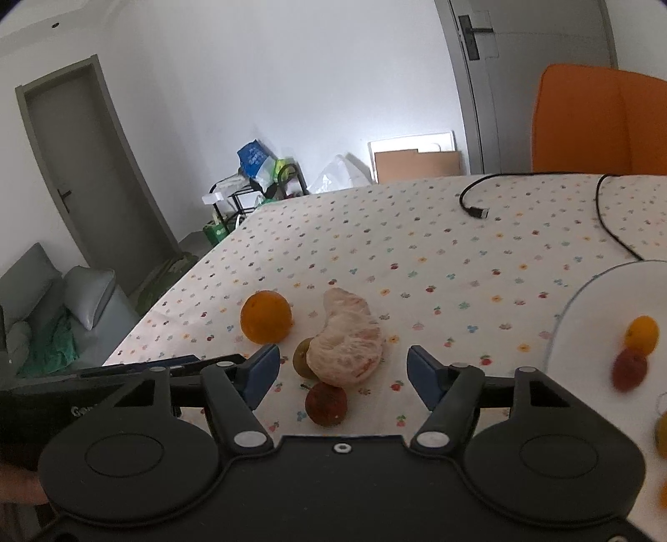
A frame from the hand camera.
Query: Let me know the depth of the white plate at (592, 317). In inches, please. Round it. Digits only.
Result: 5
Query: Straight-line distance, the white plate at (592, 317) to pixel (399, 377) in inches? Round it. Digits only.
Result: 5
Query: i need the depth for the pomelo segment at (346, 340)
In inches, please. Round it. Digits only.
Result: 8
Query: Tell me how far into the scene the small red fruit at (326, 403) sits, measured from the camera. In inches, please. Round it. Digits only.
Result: 7
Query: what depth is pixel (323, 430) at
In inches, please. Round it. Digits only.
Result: 7
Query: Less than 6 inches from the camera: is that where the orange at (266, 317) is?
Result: No
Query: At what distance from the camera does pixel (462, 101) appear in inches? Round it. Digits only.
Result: 50
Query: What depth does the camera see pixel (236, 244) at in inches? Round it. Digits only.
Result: 17
